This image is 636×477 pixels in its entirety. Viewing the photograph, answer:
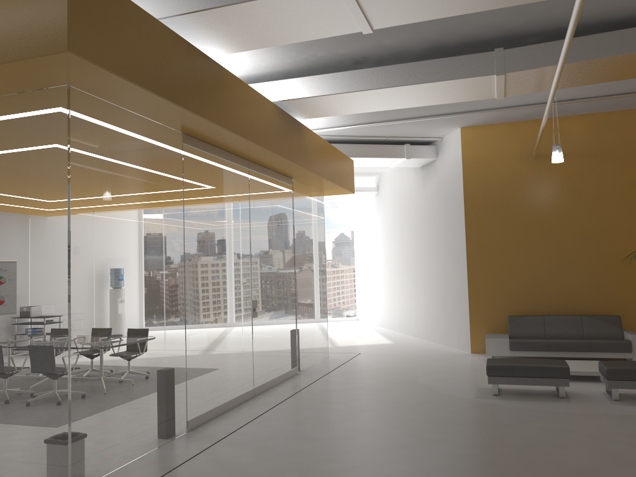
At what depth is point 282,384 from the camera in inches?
330

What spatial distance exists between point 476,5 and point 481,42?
6.34ft

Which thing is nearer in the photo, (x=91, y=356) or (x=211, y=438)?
(x=91, y=356)

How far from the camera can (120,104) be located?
16.7 ft

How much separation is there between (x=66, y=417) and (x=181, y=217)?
2.40 meters

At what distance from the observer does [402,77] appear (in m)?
7.05

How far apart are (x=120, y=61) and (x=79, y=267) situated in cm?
170

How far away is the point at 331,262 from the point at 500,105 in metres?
9.92

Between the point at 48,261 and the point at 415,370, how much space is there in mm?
6369

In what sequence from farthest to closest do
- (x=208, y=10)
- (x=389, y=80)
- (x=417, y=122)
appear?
1. (x=417, y=122)
2. (x=389, y=80)
3. (x=208, y=10)

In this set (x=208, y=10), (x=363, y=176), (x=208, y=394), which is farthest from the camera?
(x=363, y=176)

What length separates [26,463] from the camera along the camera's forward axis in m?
4.46

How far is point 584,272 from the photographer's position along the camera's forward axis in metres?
10.2

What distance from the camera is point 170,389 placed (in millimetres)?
5691

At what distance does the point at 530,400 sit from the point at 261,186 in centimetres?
466

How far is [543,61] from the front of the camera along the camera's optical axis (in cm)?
652

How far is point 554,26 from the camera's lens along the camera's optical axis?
21.4 feet

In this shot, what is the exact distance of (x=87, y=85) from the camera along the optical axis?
15.0ft

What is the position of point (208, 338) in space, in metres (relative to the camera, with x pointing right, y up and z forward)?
(-1.29, -1.18, 6.49)

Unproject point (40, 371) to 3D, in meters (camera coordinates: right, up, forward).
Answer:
(-2.25, -1.07, 4.46)

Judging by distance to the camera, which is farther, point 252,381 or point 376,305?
point 376,305

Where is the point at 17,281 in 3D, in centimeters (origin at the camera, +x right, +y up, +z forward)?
(-250, -36, 458)

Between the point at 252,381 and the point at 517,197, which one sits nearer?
the point at 252,381
